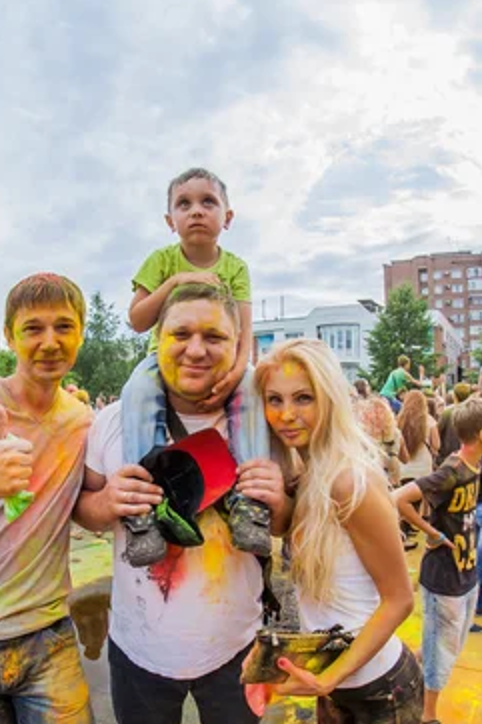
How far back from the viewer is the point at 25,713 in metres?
1.77

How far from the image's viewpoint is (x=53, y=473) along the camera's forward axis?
187 cm

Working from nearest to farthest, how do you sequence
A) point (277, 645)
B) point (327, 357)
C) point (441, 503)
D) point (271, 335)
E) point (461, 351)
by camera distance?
point (277, 645), point (327, 357), point (441, 503), point (271, 335), point (461, 351)

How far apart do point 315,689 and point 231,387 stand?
100cm

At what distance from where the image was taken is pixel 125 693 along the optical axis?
1913mm

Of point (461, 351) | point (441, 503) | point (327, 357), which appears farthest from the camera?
point (461, 351)

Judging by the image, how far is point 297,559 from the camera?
1795mm

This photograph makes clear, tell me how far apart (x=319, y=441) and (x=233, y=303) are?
1.79 feet

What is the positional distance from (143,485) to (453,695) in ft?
9.59

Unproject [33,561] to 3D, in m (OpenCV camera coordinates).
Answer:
(-0.71, 0.68, 1.79)

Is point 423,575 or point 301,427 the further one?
point 423,575

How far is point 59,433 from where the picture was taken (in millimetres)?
1923

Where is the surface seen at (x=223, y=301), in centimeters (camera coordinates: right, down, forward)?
(-6, -19, 188)

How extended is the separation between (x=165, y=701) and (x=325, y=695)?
0.59 meters

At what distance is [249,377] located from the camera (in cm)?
197

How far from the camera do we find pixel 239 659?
192cm

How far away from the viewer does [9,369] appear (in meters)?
38.7

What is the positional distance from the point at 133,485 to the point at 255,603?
69cm

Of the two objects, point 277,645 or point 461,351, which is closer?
point 277,645

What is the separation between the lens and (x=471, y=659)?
12.8 feet

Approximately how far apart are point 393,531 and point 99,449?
3.43 feet

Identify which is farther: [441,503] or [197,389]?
[441,503]

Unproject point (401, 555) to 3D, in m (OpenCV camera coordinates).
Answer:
(0.49, 0.60, 1.73)
